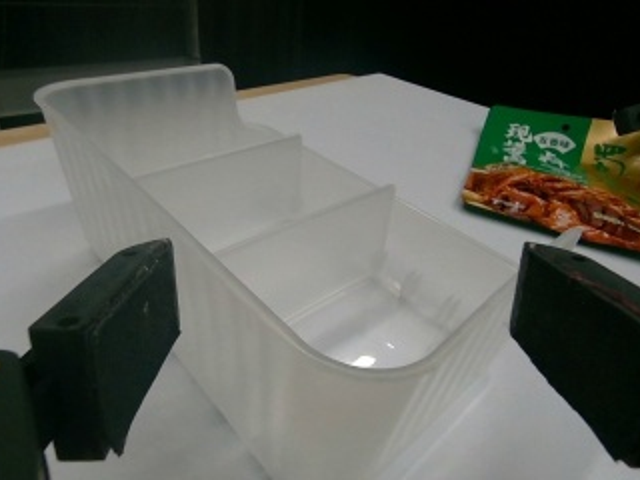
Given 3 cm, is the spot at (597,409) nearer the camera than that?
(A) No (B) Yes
A
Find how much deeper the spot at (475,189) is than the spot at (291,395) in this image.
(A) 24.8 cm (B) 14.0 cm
A
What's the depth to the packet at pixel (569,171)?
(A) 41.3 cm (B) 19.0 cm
A
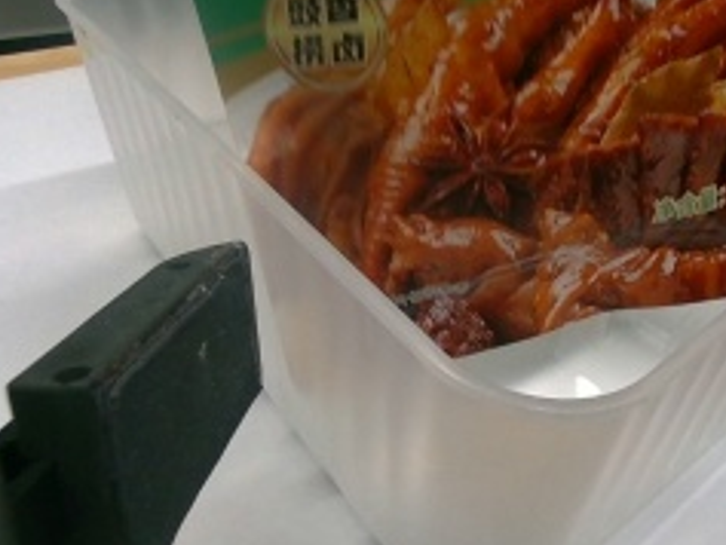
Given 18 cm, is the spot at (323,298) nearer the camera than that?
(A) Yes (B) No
A
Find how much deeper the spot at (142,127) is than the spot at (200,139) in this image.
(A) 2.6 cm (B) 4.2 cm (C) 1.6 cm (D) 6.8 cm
B
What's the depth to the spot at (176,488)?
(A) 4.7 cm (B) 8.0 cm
B
